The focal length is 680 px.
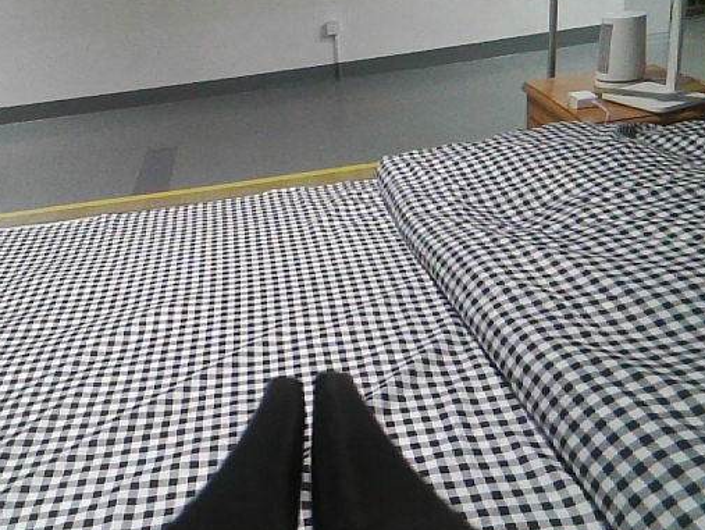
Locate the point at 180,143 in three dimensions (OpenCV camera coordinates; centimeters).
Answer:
(-96.2, -67.5, 377.0)

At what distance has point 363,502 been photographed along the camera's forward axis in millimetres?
78

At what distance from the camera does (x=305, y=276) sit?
1.14 metres

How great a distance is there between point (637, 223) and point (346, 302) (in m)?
0.43

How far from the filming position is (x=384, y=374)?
2.872ft

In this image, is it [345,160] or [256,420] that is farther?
[345,160]

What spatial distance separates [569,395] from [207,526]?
0.69m

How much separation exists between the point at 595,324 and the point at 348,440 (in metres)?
0.77

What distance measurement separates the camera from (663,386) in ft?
2.25

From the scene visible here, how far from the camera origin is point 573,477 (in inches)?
27.52

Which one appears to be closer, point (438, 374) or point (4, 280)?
point (438, 374)

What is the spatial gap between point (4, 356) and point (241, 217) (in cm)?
54.9

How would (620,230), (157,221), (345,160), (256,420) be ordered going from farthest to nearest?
(345,160), (157,221), (620,230), (256,420)

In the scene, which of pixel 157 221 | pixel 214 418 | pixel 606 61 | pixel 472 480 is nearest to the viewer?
pixel 472 480

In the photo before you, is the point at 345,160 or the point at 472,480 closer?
the point at 472,480

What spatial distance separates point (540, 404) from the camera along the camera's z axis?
2.451 feet

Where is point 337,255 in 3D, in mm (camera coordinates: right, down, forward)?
(-27, -17, 1193)

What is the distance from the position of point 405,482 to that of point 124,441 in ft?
2.58

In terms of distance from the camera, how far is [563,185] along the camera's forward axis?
118.3 centimetres

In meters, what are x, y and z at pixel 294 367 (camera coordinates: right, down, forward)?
(-0.077, 0.136, 0.906)

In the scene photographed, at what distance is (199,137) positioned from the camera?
12.628 ft

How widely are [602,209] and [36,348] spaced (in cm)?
88.1

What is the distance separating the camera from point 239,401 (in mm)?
852
